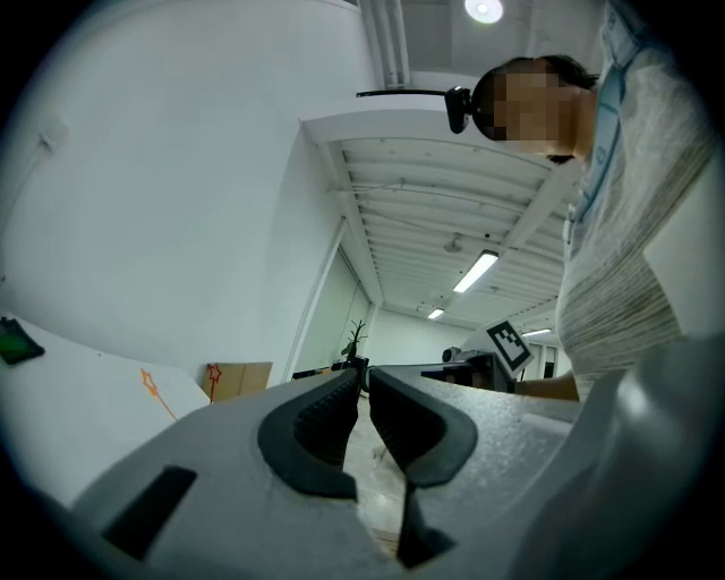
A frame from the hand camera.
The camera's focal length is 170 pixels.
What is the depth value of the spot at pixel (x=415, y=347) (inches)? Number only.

171.8

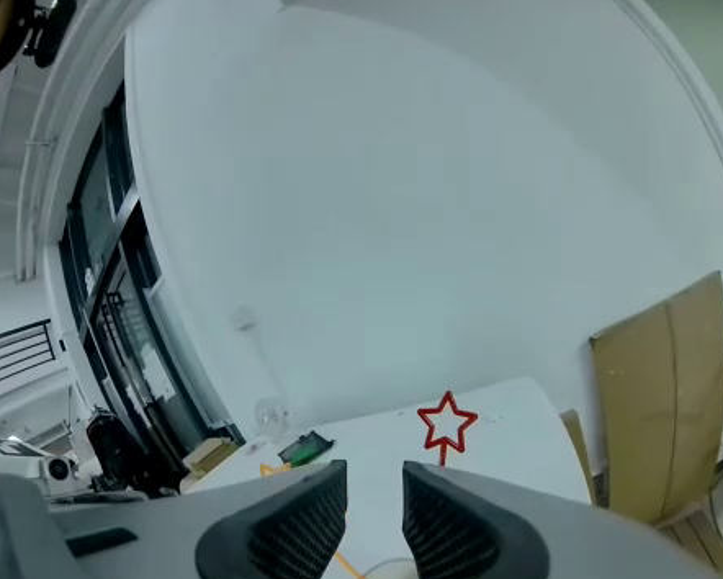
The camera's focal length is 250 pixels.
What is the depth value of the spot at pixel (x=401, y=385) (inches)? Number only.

29.0

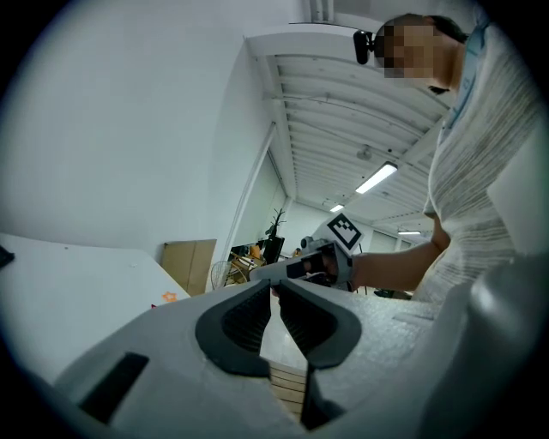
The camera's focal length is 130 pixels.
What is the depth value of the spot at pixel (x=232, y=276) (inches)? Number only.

68.3

